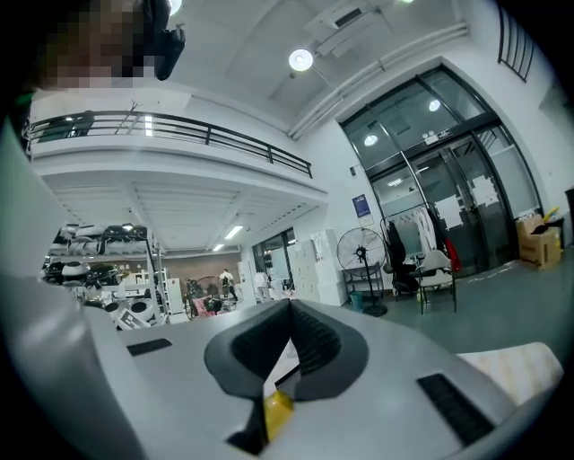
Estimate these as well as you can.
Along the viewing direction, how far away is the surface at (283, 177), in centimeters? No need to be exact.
245 centimeters.
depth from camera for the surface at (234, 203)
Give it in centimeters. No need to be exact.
284 centimeters.
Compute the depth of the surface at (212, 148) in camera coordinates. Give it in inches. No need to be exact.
64 inches.
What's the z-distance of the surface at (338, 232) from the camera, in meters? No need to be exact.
3.19 meters.
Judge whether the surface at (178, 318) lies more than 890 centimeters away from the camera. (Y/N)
N.
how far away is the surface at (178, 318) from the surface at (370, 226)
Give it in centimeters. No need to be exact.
663 centimeters.
